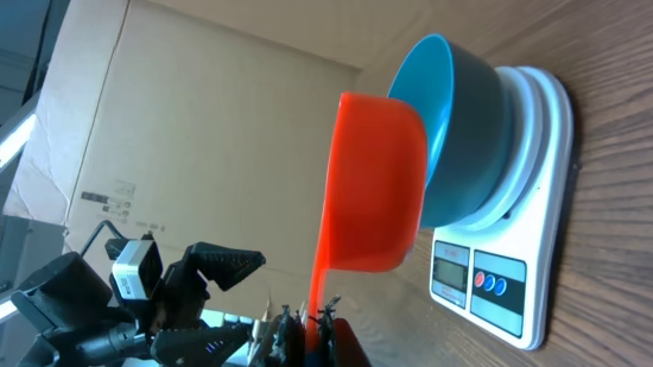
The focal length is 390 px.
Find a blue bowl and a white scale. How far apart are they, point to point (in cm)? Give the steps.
Blue bowl: at (467, 120), depth: about 25.7 cm
White scale: at (494, 248), depth: about 30.7 cm
Gap across the image: about 10.1 cm
Depth gap = 30.7 - 25.7 = 5.0 cm
Distance = sqrt(gap across the image^2 + depth gap^2) = sqrt(10.1^2 + 5.0^2) = 11.3 cm
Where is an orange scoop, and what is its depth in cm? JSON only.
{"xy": [378, 154], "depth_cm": 10.3}
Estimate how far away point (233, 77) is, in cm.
104.3
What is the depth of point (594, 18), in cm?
28.6
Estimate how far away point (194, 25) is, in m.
1.009
